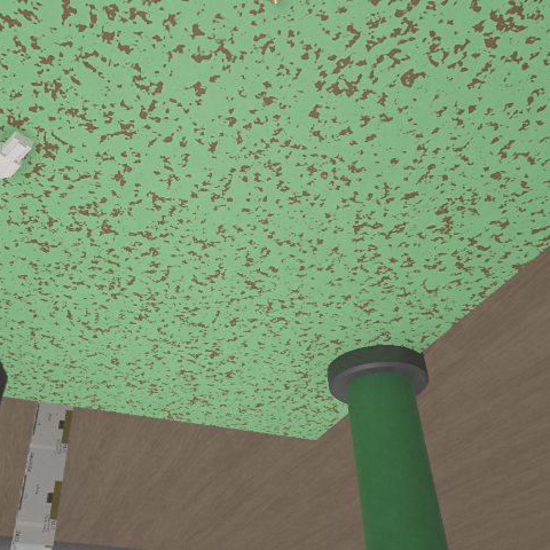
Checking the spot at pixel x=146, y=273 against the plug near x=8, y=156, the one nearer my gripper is the plug near x=8, y=156.
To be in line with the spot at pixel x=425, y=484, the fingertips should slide 16.2 cm to the right.
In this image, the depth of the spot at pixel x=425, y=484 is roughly 48.5 cm.
